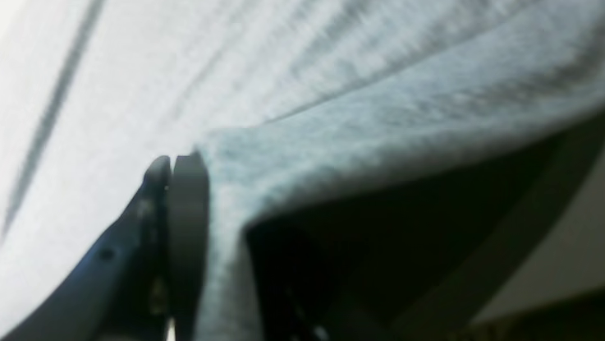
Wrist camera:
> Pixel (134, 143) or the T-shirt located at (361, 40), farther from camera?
Pixel (134, 143)
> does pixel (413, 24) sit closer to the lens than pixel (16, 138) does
Yep
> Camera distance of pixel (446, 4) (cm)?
20.4 cm
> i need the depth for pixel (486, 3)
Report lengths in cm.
19.4 cm
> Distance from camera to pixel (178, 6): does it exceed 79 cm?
Nope
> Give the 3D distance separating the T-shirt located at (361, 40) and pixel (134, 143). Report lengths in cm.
16.7 cm
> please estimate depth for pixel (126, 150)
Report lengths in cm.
30.3 cm
